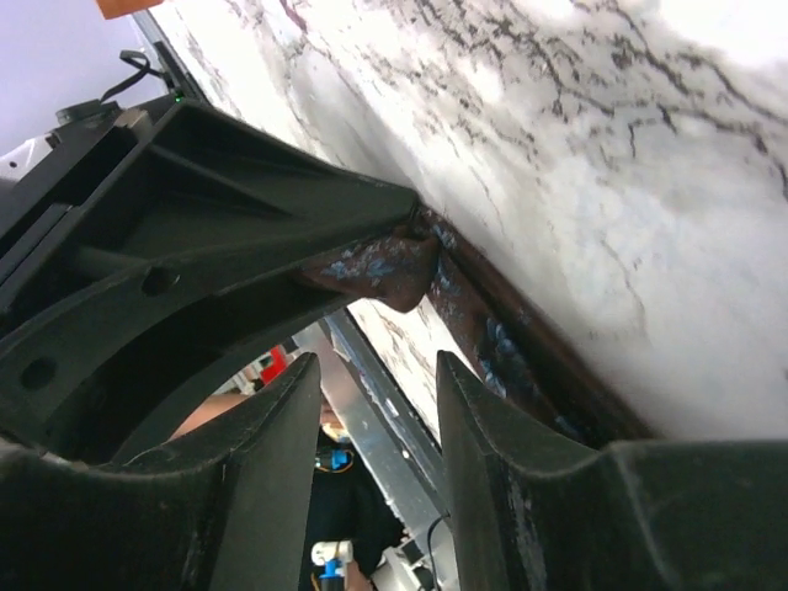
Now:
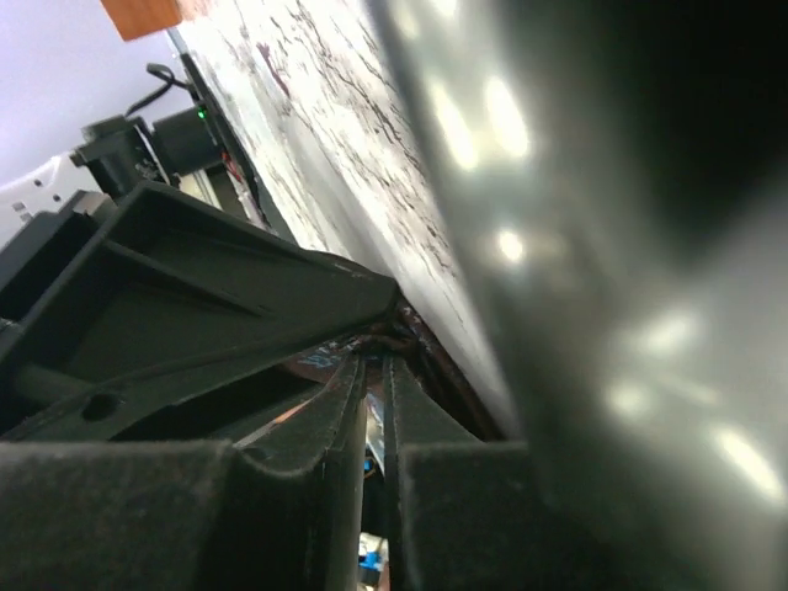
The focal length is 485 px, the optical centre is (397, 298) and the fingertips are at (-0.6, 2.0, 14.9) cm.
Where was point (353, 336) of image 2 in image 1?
[376, 239]
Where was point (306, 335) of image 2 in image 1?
[339, 228]
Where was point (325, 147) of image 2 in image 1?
[344, 69]
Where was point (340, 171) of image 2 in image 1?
[360, 90]
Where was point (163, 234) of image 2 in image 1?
[196, 152]
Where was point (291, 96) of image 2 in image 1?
[308, 29]
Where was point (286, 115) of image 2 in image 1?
[297, 55]
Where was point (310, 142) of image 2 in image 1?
[326, 73]
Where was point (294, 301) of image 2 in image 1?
[325, 202]
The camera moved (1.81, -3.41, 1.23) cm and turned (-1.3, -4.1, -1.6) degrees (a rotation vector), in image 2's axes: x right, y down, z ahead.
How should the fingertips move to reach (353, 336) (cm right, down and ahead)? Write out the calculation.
Match in image 1: (376, 239)
Lens distortion: small
Corrected for the turn = (376, 239) rotated by (1.3, 4.1, 1.6) degrees = (413, 228)
Shift in y = 228 - 336 = -108 px
Pixels from centre = 228 - 298 = -70 px
Depth = (focal length · move down - pixels from centre · move ahead) / shift = (485 · (-3.41) - (-70) · 1.23) / (-108) = (-1653.85 - (-86.1)) / (-108) = -1567.75 / (-108) = 14.5 cm
Right of the camera = (x - centre x) · depth / focal length = (353 - 397) · 14.5 / 485 = -1.3 cm
Down from the camera = (y - centre y) · depth / focal length = (336 - 298) · 14.5 / 485 = 1.1 cm
From the fingertips = (right, down, depth) - fingertips = (-1.3, 1.1, 14.5) - (-0.6, 2.0, 14.9) = (-0.7, -0.9, -0.4) cm
Would the fingertips close on that exact spot? yes
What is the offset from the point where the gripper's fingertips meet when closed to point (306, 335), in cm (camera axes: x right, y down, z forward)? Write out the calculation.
Match in image 1: (339, 228)
Lens distortion: small
Corrected for the turn = (339, 228) rotated by (1.3, 4.1, 1.6) degrees = (376, 216)
Shift in y = 216 - 335 = -119 px
Pixels from centre = 216 - 298 = -82 px
Depth = (focal length · move down - pixels from centre · move ahead) / shift = (485 · (-3.41) - (-82) · 1.23) / (-119) = (-1653.85 - (-100.86)) / (-119) = -1552.99 / (-119) = 13.1 cm
Right of the camera = (x - centre x) · depth / focal length = (306 - 397) · 13.1 / 485 = -2.5 cm
Down from the camera = (y - centre y) · depth / focal length = (335 - 298) · 13.1 / 485 = 1.0 cm
From the fingertips = (right, down, depth) - fingertips = (-2.5, 1.0, 13.1) - (-0.6, 2.0, 14.9) = (-1.9, -1.0, -1.8) cm
Would the fingertips close on that exact spot? no
